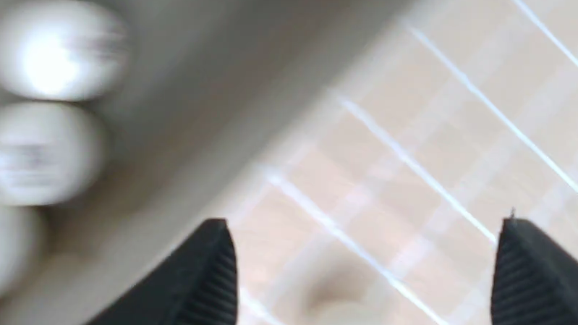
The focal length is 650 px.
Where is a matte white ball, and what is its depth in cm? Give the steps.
Position in the image: (36, 143)
Opposite edges: (34, 102), (34, 205)
Apparent size = 205 - 102 = 103 px
True size ≈ 4.0 cm
Distance = focal length × true size / apparent size = 650 × 4.0 / 103 = 25.2 cm
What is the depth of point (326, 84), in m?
0.22
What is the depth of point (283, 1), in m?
0.31
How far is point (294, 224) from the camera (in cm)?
30.2
